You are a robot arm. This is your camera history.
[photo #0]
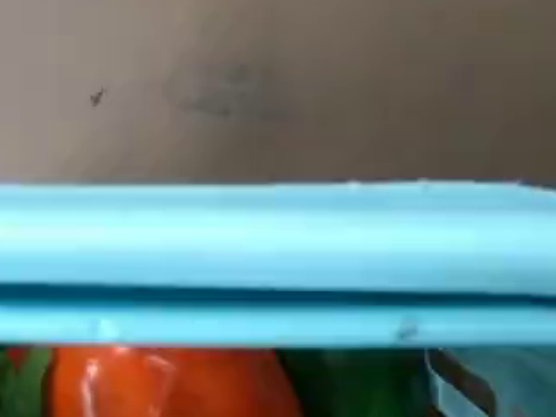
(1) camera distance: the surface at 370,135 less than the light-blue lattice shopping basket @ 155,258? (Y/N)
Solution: N
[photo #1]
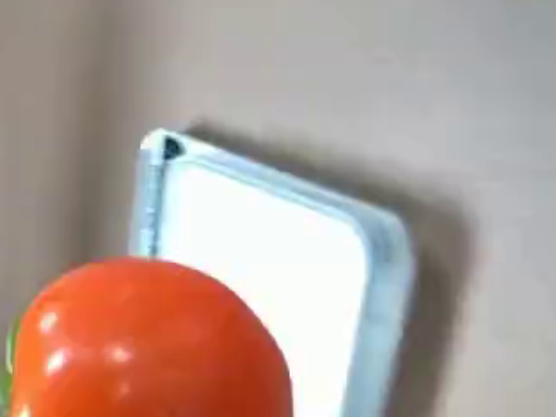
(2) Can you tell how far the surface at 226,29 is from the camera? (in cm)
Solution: 38.2
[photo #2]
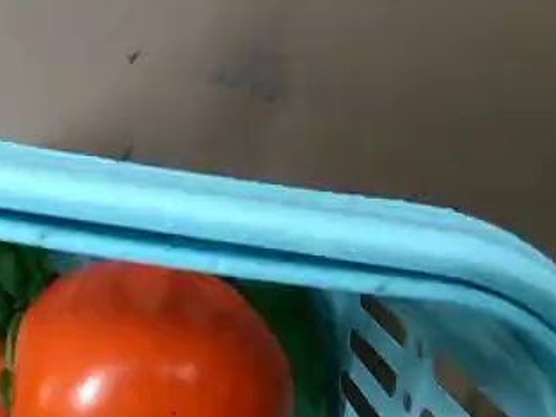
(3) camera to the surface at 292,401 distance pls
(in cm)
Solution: 14.5
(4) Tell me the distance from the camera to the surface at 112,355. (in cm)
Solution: 12.3
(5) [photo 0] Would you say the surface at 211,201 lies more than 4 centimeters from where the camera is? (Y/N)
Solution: Y
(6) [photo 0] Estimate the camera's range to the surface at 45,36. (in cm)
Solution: 20.4
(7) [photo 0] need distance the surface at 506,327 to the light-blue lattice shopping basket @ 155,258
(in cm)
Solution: 3.4
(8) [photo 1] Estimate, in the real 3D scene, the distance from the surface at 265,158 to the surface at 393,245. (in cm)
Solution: 10.7
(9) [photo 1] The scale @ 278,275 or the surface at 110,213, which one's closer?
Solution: scale @ 278,275
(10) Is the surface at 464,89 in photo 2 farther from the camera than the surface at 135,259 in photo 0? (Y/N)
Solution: Y
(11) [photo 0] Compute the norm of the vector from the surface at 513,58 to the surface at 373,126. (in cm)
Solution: 4.6
